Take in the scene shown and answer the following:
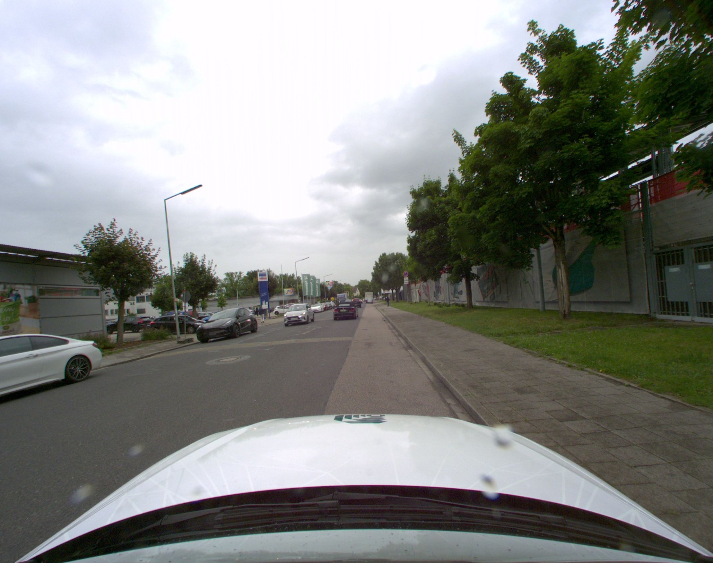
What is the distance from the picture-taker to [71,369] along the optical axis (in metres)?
7.64

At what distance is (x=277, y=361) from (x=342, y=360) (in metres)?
1.66

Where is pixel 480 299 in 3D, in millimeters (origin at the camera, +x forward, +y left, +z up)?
(24265, -9671, -1409)

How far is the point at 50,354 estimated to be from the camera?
283 inches

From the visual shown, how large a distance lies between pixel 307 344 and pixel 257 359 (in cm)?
271

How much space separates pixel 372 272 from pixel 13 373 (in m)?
61.8

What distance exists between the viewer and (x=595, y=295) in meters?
12.0

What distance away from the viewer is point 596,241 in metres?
9.10

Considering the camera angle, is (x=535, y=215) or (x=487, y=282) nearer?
(x=535, y=215)

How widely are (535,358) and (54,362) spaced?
10621 millimetres

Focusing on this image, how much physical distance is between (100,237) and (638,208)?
2287 cm

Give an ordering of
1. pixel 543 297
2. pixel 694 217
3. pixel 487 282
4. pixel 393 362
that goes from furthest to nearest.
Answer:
pixel 487 282 > pixel 543 297 > pixel 694 217 > pixel 393 362

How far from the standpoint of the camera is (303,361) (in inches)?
304

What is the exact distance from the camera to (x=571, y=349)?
5939 millimetres

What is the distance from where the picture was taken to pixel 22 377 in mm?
6504

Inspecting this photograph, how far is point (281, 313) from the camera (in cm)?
4379

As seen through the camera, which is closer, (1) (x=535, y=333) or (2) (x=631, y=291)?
(1) (x=535, y=333)

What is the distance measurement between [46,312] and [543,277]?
24.8 metres

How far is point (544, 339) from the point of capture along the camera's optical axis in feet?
23.3

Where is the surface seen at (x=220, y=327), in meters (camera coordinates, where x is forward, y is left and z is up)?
(15.32, 6.74, -2.26)

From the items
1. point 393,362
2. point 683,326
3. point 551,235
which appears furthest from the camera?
point 551,235

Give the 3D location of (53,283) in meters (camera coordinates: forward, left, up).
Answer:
(16.61, 16.18, -0.10)

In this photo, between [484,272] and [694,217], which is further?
[484,272]
